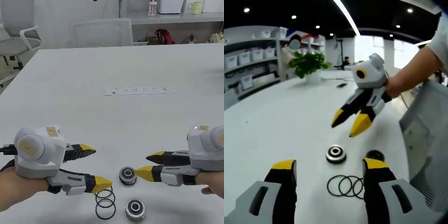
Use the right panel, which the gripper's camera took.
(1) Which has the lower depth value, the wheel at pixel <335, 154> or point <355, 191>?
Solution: Depth-wise, of the wheel at pixel <335, 154> and point <355, 191>, the nearer is point <355, 191>.
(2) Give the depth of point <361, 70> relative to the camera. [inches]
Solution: From the viewpoint of this photo, point <361, 70> is 8.3 in away.
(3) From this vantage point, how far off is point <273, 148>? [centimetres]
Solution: The range from the camera to point <273, 148> is 20.7 cm.
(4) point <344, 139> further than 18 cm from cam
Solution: yes
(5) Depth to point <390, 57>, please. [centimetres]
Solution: In camera coordinates, point <390, 57> has a depth of 363.0 cm.
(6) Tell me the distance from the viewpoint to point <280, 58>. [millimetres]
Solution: The camera is separated from point <280, 58> by 1864 mm.
